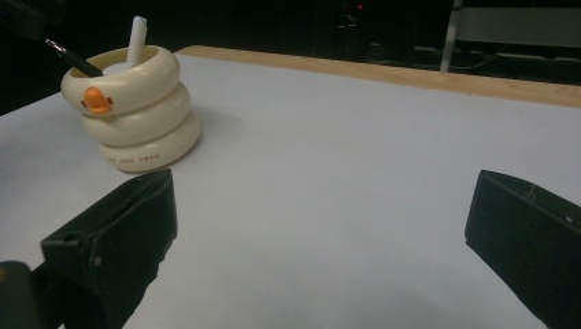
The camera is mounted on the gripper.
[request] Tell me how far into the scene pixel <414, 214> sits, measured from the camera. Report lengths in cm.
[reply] 21.8 centimeters
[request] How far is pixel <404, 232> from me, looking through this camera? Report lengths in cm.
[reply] 20.8 centimeters
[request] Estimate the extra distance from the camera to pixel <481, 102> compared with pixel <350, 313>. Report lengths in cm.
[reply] 15.0 centimeters
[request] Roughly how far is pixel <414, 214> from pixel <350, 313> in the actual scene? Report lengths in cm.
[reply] 8.9 centimeters
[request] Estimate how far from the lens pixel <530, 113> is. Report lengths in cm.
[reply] 29.5 centimeters
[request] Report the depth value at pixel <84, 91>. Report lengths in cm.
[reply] 23.8 centimeters
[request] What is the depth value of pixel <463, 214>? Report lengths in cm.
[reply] 21.2 centimeters
